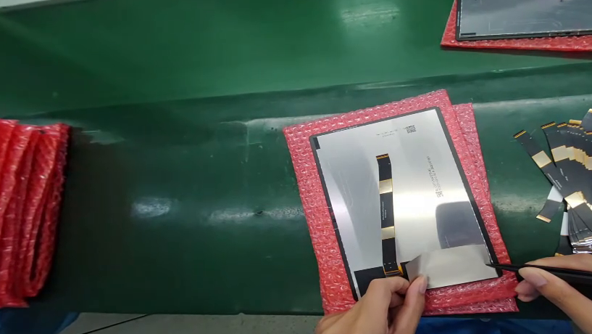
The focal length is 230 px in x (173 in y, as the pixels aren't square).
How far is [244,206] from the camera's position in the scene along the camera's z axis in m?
0.33

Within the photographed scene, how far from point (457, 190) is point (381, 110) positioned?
0.15 meters

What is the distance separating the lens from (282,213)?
0.30 metres

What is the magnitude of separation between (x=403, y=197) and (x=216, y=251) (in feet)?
0.77

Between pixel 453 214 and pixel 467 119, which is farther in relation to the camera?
pixel 467 119

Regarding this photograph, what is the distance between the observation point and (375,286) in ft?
0.53

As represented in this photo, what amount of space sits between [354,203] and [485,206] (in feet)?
0.44

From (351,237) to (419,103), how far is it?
0.20 meters

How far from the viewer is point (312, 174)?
0.28 m

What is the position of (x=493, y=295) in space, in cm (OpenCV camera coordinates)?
(15.6, 15.1, 13.3)

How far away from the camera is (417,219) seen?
0.20 m

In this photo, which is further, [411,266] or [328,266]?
[328,266]

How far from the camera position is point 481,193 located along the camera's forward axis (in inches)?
6.74

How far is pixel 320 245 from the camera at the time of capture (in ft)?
0.82

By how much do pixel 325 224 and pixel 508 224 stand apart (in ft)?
0.63

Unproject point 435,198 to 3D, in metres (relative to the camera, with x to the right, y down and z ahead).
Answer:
(0.121, 0.035, 0.191)

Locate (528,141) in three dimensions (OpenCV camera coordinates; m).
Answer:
(0.217, -0.046, 0.167)

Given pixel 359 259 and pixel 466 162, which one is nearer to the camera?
pixel 466 162

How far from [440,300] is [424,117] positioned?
24.8 cm

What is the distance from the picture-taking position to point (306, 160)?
290mm

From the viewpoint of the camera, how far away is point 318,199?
267 millimetres
